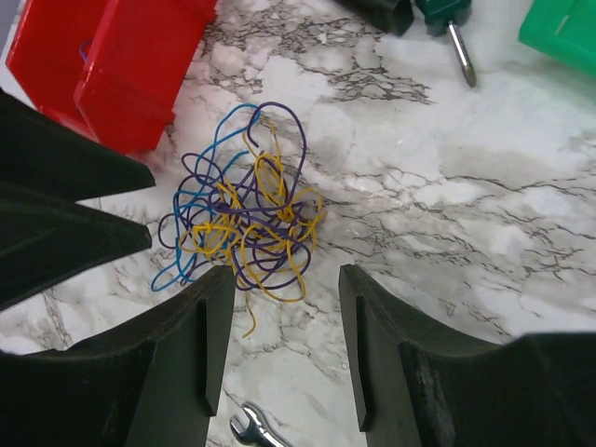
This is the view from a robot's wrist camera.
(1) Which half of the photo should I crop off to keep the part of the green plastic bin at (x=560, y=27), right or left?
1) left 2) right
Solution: 1
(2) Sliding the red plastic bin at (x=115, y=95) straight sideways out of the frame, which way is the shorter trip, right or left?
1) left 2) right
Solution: 1
